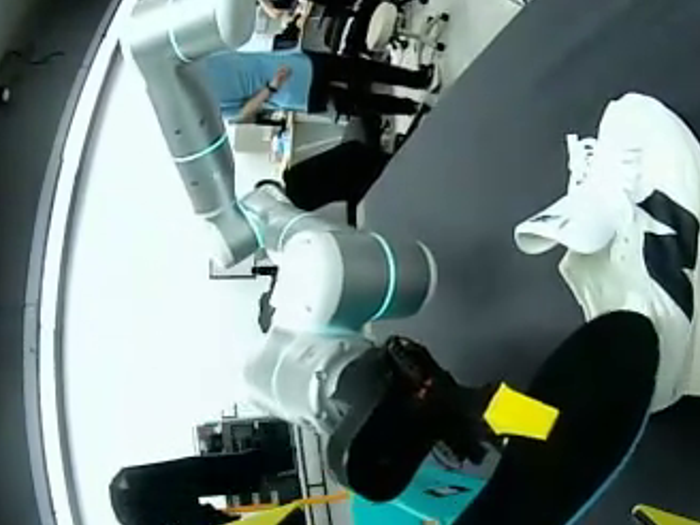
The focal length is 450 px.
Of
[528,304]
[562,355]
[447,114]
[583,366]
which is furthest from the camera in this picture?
[447,114]

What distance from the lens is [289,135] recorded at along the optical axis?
317.9 centimetres

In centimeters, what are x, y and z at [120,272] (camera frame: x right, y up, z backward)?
(-175.9, 0.5, -311.9)

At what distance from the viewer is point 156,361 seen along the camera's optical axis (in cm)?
300.3

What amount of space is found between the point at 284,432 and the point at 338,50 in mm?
2778

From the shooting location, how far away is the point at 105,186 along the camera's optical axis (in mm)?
3269

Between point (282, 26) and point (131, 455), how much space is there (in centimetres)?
394.3

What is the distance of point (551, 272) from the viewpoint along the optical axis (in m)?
0.496

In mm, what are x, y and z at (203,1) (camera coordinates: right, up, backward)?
(-212, 343, -499)

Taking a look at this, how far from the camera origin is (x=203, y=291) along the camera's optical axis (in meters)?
3.247

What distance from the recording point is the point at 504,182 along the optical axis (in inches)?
23.72

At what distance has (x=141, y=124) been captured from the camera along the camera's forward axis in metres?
3.510

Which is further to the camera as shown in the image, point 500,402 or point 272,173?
point 272,173

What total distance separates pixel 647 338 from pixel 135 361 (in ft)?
10.861

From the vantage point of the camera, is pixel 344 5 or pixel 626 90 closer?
pixel 626 90

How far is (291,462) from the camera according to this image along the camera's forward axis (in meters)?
2.609

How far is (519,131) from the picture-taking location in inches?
22.43

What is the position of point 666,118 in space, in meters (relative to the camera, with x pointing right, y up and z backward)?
(0.258, 0.139, -0.306)

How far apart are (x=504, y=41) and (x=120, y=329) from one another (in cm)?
315.4

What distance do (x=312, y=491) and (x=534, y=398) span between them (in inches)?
128.59

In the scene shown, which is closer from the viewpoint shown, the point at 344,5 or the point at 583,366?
the point at 583,366

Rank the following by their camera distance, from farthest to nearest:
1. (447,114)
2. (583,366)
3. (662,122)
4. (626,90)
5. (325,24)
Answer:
(325,24) → (447,114) → (626,90) → (662,122) → (583,366)

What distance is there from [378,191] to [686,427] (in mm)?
916
